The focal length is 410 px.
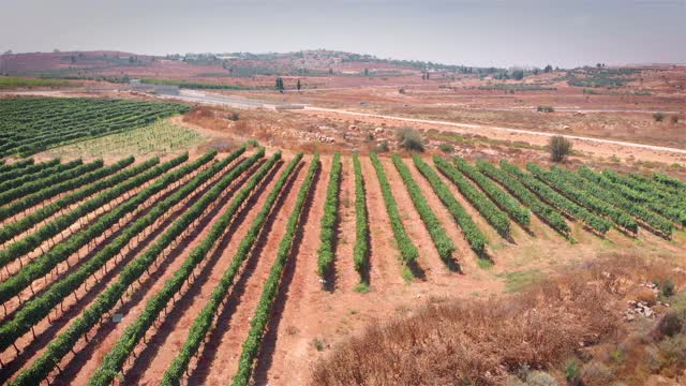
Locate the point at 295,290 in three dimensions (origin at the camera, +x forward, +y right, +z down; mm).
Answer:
(28312, -3325, 6763)

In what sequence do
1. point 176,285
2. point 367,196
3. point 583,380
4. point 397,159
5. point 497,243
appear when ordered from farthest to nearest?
point 397,159 → point 367,196 → point 497,243 → point 176,285 → point 583,380

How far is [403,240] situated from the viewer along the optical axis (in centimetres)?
3300

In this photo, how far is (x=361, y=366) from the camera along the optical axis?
1878cm

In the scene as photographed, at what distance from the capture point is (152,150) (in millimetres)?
61344

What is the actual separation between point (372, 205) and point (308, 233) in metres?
9.39

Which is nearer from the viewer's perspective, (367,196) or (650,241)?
(650,241)

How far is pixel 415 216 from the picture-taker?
4100cm

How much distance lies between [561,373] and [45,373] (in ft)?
79.4

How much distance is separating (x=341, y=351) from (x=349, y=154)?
44768 mm

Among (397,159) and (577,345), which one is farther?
(397,159)

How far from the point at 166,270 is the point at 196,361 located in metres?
10.6

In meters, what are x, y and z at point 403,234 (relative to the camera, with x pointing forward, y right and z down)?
(34.16, 5.09, 3.47)

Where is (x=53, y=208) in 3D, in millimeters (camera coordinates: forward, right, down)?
(37438, -26729, 1433)

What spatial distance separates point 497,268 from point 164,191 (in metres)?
35.2

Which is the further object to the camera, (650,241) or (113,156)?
(113,156)

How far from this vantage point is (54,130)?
7325 cm

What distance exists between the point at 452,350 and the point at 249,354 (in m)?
10.0

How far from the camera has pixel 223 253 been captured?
3288 centimetres

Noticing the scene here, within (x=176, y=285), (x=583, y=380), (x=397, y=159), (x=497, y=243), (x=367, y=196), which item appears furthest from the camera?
(x=397, y=159)

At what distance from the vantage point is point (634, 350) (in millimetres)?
19578

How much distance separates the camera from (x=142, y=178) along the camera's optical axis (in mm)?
45531

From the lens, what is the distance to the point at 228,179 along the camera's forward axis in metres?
45.9
